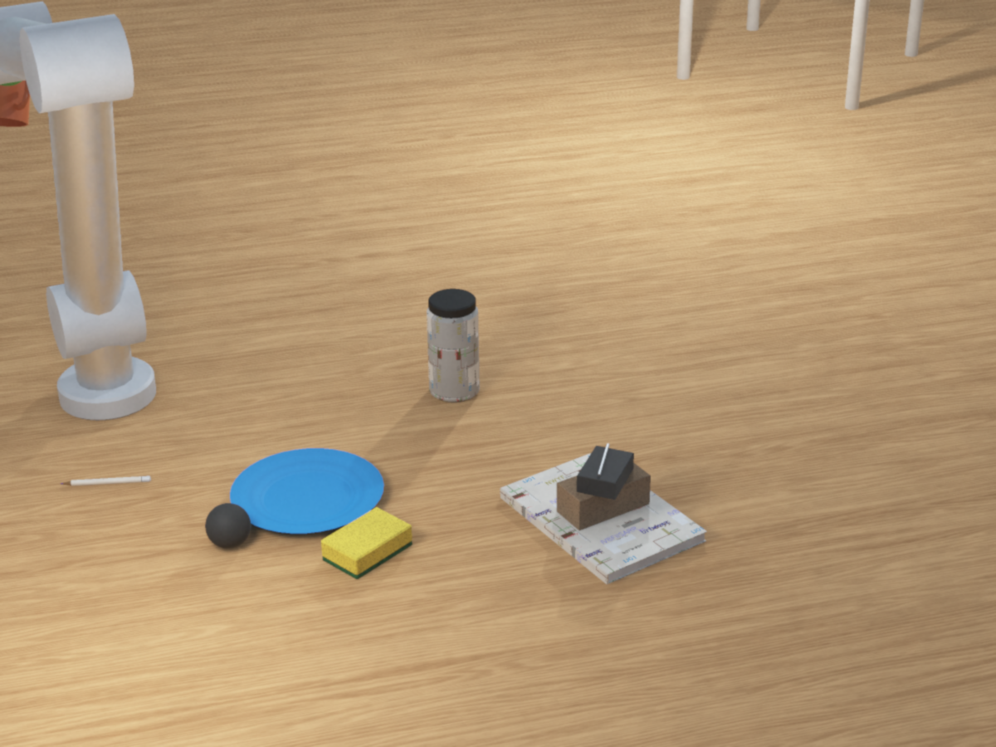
distance camera the book at x=607, y=539

2.05 m

How much distance separates the camera from the box at x=601, y=507?

2.07 m

How far off is the sponge at x=366, y=543 from whoever took this picture?

2.02 m

How far apart, point to point, are the book at x=607, y=539 and the pen at x=108, y=480?

0.67 m

What is the distance between the sponge at x=366, y=543 and the box at x=601, y=507, measured point to point?

0.30 m

For this image, is the pen at x=108, y=480 less than 1 m away from the camera? Yes or no?

no

Find which of the spot at x=33, y=536 and the spot at x=867, y=4 lies farther from the camera.

the spot at x=867, y=4

